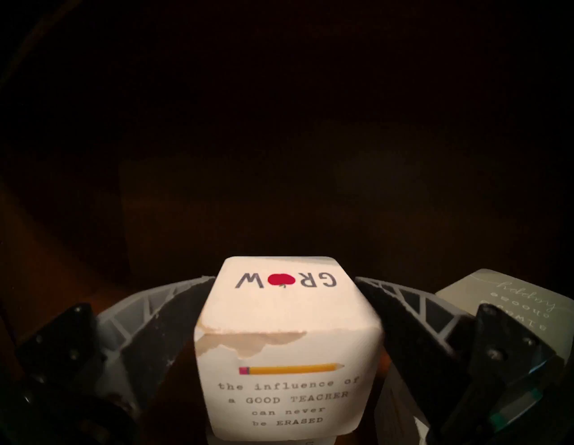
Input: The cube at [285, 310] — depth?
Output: That's 8.8 centimeters.
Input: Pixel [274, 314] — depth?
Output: That's 8.5 centimeters.
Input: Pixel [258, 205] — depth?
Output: That's 34.8 centimeters.
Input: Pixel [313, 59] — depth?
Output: That's 28.7 centimeters.
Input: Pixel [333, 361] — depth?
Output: That's 8.1 centimeters.
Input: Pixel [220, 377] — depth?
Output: That's 8.0 centimeters.
